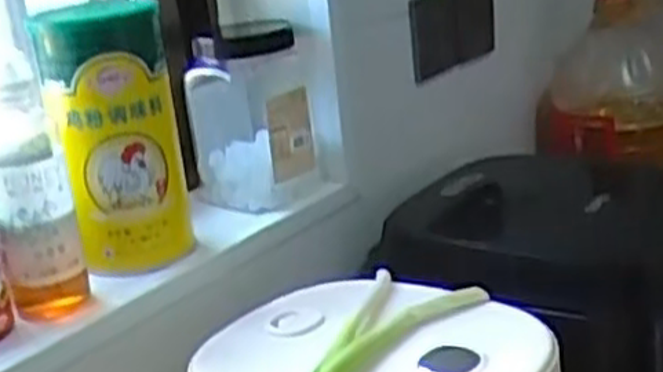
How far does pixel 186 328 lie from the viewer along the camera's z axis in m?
0.723

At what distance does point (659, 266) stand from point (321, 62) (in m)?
0.352

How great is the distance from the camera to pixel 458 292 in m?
0.681

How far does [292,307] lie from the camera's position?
2.321 ft

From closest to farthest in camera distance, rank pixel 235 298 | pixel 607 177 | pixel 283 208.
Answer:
pixel 235 298 < pixel 283 208 < pixel 607 177

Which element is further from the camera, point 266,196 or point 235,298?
point 266,196

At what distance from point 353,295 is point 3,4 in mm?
443

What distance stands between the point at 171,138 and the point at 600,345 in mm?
374

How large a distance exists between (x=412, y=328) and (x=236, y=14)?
1.365ft

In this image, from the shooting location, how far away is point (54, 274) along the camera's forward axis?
0.686 metres

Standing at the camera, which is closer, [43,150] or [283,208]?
[43,150]

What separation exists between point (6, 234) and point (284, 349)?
21.4cm

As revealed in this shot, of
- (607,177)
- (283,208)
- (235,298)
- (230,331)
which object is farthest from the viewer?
(607,177)

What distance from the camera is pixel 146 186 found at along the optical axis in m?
0.739

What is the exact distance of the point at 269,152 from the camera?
85.6cm

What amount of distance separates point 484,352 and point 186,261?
10.47 inches

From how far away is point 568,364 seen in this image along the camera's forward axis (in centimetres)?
76.0

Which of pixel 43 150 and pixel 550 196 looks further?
pixel 550 196

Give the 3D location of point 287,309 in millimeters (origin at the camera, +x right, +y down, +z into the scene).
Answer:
(-33, 92, 705)

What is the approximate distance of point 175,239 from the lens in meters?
0.762

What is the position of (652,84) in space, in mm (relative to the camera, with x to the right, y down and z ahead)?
(435, -137, 1307)

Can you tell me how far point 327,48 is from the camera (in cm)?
90.2

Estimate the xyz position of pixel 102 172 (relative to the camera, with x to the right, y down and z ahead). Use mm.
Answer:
(-176, -10, 724)
